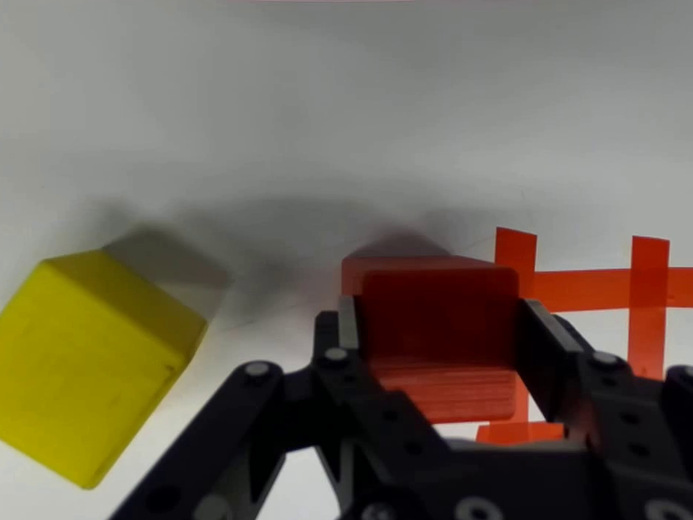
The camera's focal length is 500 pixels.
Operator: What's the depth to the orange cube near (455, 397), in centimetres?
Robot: 15.9 centimetres
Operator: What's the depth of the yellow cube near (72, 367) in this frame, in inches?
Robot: 5.5 inches
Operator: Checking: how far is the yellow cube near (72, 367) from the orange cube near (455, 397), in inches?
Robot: 4.5 inches
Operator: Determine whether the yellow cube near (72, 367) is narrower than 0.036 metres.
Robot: no
